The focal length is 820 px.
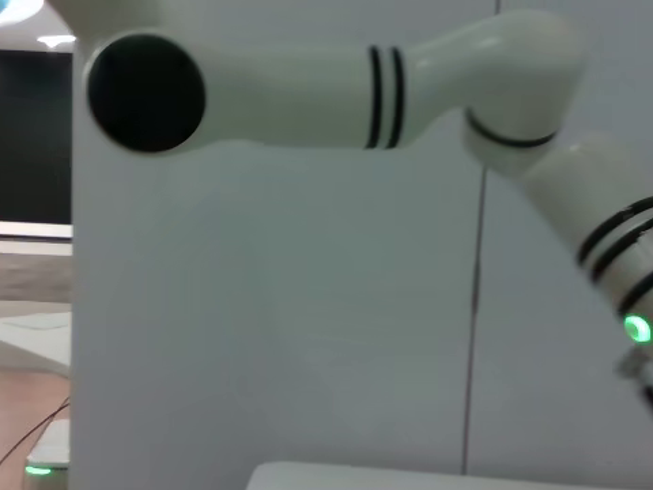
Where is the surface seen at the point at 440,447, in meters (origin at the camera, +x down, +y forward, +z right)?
(0.186, 0.760, 0.104)

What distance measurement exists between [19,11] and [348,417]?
3.562 m

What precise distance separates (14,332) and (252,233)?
756 mm

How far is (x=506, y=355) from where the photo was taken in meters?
0.747

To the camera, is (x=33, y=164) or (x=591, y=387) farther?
(x=33, y=164)

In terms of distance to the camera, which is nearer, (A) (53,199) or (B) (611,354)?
(B) (611,354)

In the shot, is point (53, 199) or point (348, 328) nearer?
point (348, 328)

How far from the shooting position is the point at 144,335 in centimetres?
76.2

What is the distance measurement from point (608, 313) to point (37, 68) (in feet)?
12.562

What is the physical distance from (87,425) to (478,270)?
0.390 metres

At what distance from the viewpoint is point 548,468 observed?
0.756 m

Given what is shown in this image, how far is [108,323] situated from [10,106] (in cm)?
368.9

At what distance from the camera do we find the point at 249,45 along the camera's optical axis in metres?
0.734

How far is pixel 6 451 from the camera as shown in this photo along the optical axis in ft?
7.639

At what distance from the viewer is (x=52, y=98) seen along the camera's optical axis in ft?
13.366

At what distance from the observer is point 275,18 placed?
0.729 meters

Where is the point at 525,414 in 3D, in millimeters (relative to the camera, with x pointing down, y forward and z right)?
(154, 752, 181)

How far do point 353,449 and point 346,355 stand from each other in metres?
0.089

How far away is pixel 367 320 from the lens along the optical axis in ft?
2.461

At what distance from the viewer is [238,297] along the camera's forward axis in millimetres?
754

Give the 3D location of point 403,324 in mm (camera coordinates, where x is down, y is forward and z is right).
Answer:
(73, 749, 70)
